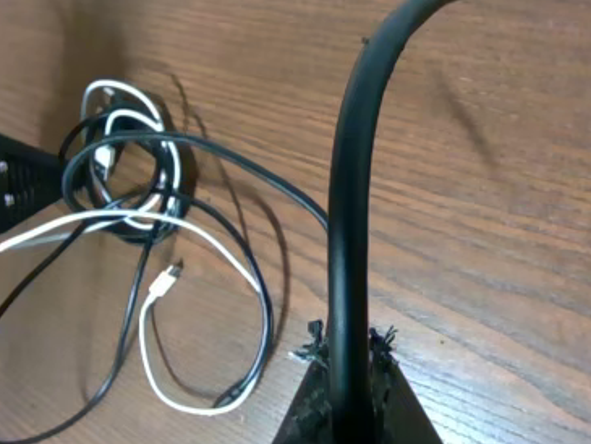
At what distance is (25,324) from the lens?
43.5cm

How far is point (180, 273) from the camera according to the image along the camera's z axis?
359mm

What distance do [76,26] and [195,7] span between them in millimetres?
119

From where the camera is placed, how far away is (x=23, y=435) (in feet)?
1.403

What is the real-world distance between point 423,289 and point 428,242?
0.082ft

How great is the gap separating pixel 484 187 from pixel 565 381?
101 mm

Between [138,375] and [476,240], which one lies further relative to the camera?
[138,375]

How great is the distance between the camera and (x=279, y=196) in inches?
12.77

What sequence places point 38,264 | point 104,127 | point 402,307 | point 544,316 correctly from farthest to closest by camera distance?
point 38,264 > point 104,127 > point 402,307 > point 544,316

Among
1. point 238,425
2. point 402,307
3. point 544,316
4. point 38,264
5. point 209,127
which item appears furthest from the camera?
point 38,264

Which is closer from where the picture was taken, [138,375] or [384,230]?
[384,230]

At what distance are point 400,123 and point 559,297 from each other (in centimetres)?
12.2

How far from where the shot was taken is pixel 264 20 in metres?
0.338

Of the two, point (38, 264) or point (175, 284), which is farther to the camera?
point (38, 264)

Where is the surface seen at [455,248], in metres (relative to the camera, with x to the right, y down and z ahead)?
(0.084, 0.014, 0.269)

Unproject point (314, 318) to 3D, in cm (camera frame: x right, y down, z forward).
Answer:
(1.2, 5.6, 30.7)

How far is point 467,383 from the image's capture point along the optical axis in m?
0.262

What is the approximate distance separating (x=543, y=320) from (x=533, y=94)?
0.367ft

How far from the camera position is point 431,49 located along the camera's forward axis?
0.281 metres

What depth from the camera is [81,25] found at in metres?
0.425

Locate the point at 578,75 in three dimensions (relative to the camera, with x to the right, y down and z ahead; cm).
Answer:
(13.9, -7.2, 24.3)

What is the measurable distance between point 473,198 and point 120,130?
25.0 centimetres

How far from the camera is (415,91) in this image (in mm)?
285
